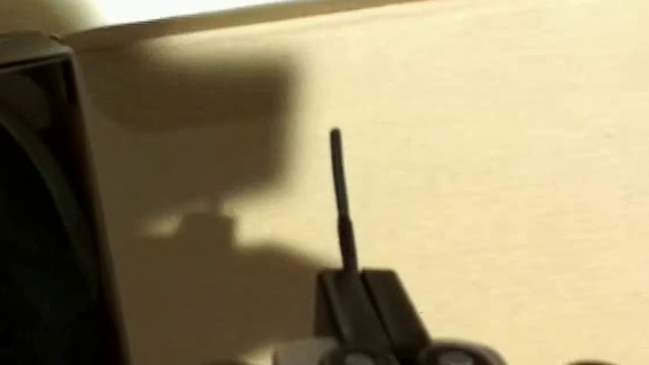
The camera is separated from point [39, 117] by 346 mm.
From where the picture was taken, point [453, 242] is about 317 mm away.
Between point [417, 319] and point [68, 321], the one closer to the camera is point [417, 319].
